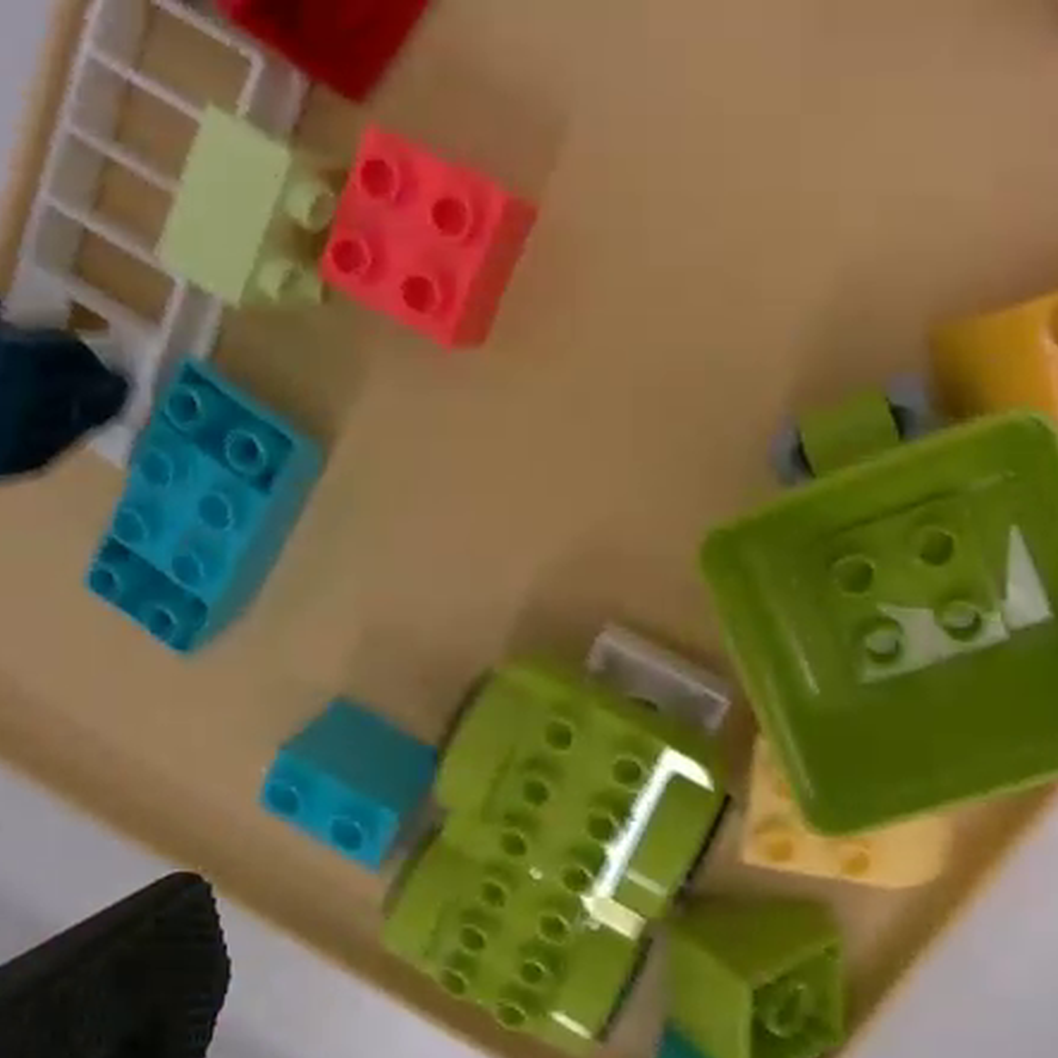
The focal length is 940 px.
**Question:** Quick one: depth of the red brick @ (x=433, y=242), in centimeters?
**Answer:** around 19 centimeters

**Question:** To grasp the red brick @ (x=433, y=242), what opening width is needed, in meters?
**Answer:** around 0.04 meters

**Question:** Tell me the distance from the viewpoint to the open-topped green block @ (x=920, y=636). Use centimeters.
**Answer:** around 18 centimeters

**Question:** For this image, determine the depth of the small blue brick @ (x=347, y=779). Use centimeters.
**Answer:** around 22 centimeters

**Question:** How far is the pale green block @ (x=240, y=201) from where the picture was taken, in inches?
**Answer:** around 7 inches

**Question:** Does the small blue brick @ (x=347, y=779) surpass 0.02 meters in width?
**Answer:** yes

